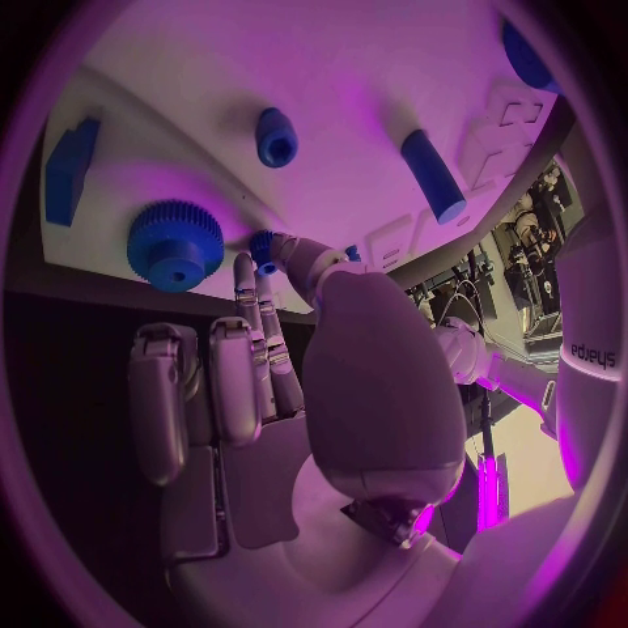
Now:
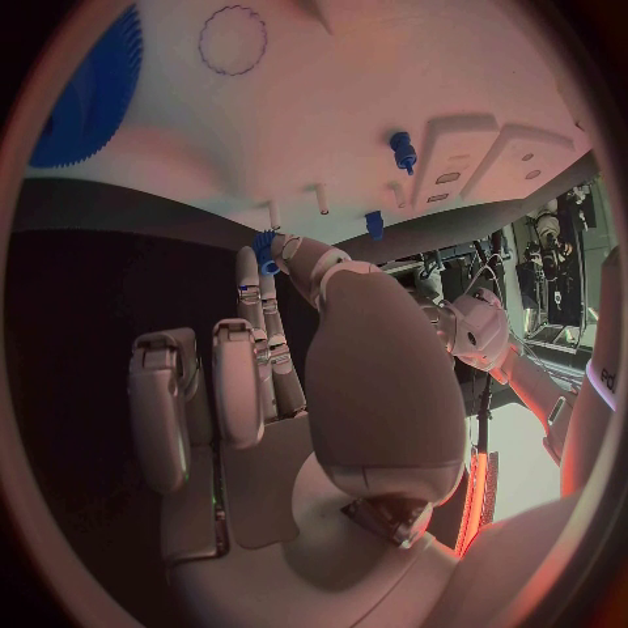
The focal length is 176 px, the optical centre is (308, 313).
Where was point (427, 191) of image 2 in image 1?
[380, 264]
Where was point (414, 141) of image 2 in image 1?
[360, 245]
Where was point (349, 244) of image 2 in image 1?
hidden
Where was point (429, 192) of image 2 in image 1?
[382, 263]
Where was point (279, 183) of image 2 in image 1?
[282, 284]
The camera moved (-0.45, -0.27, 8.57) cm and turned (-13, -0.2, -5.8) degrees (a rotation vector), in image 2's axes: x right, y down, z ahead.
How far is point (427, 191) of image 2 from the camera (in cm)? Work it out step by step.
In image 1: (380, 264)
Lens distortion: too large to triangulate
Depth ~ 13.4 cm
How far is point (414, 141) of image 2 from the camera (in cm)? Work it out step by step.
In image 1: (360, 245)
Lens distortion: too large to triangulate
Depth ~ 8.6 cm
